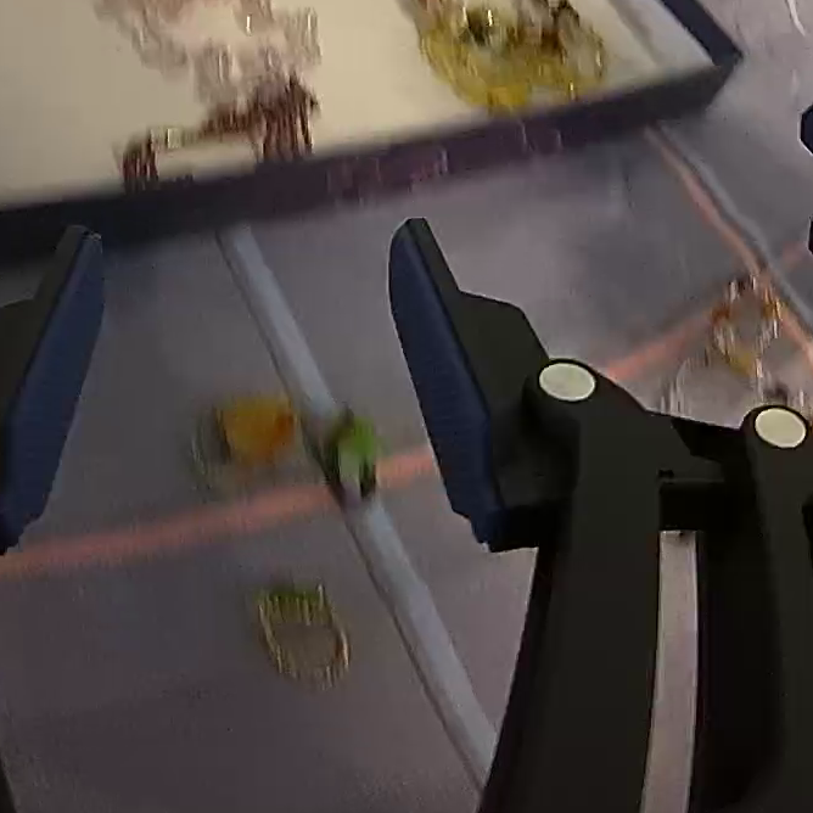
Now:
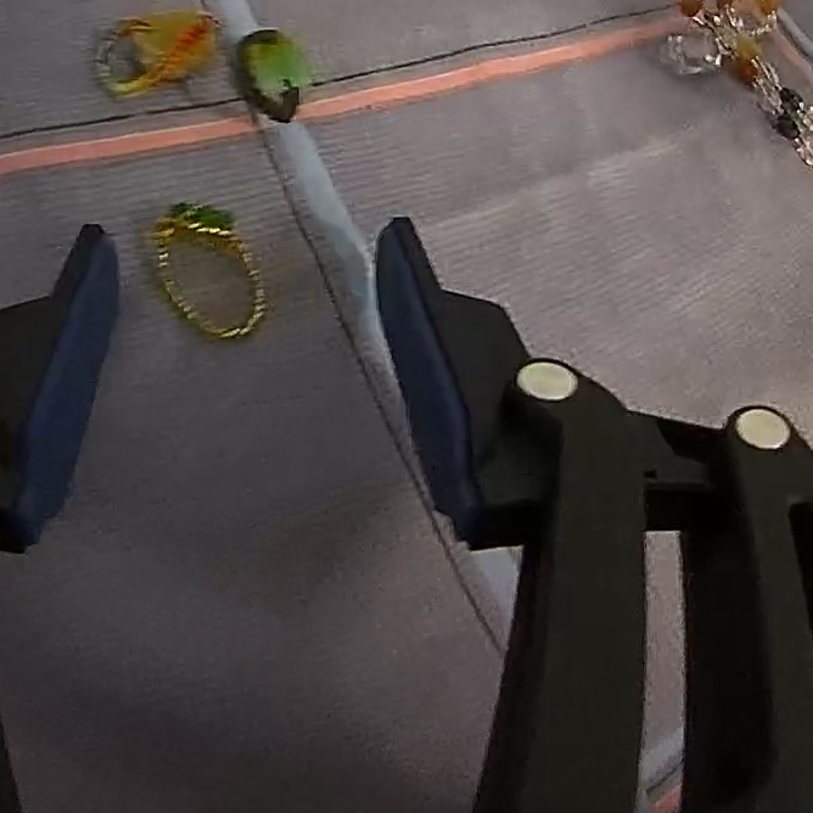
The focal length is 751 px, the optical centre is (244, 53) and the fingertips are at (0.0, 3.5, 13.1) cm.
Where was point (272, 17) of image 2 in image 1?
[345, 391]
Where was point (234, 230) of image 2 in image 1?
[323, 601]
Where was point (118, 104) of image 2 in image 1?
[210, 484]
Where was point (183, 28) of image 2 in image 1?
[268, 420]
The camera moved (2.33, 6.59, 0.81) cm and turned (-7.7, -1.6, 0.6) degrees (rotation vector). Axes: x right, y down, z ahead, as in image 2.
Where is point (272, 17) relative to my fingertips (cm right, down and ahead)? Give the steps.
Same point in image 1: (345, 391)
Lens distortion: too large to triangulate
Estimated depth ≈ 17.2 cm
Right of the camera = (x - centre x) * depth / focal length = (272 - 244) * 17.2 / 751 = 0.6 cm
Down from the camera = (y - centre y) * depth / focal length = (17 - 53) * 17.2 / 751 = -0.8 cm
Offset = (right, down, depth) - fingertips = (0.6, -0.8, 17.2) - (0.0, 3.5, 13.1) = (0.6, -4.3, 4.1) cm
Is that point where the fingertips would close? no
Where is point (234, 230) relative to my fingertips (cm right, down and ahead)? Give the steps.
Same point in image 1: (323, 601)
Lens distortion: too large to triangulate
Estimated depth ≈ 13.6 cm
Right of the camera = (x - centre x) * depth / focal length = (234 - 244) * 13.6 / 751 = -0.2 cm
Down from the camera = (y - centre y) * depth / focal length = (230 - 53) * 13.6 / 751 = 3.2 cm
Offset = (right, down, depth) - fingertips = (-0.2, 3.2, 13.6) - (0.0, 3.5, 13.1) = (-0.2, -0.3, 0.5) cm
Is that point where the fingertips would close? maybe
